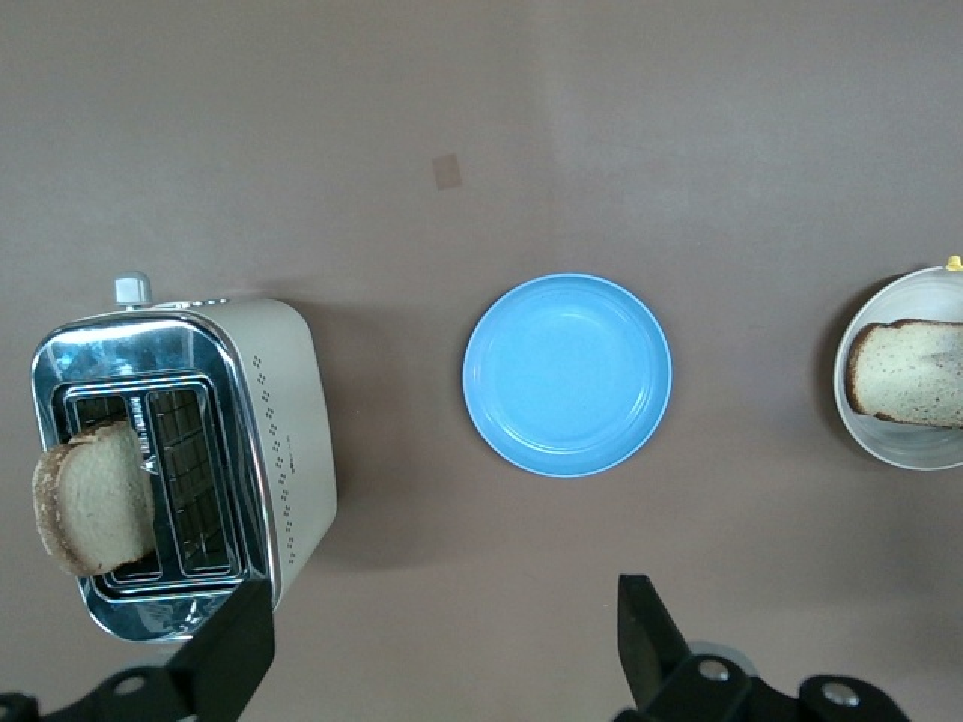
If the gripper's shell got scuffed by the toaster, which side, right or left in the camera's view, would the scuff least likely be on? right
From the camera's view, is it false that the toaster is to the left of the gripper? no
